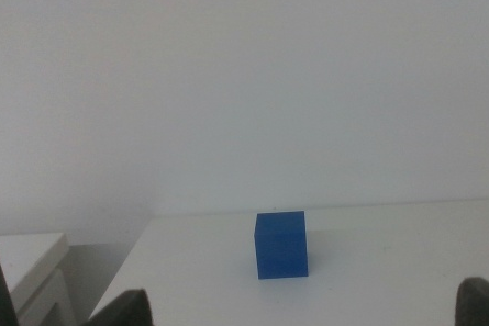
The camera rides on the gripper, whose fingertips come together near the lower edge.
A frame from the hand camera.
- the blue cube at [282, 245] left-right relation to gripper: left
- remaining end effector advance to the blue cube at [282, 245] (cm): 34.2
